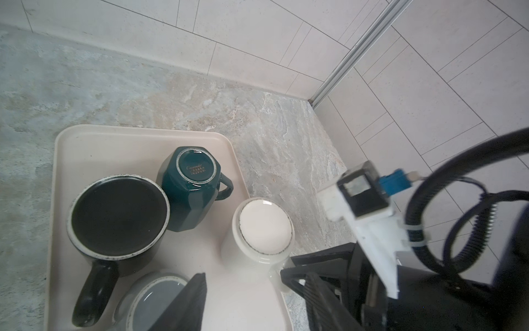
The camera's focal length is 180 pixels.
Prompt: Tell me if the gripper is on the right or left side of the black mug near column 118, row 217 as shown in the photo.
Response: right

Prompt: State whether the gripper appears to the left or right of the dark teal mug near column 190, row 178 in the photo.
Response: right

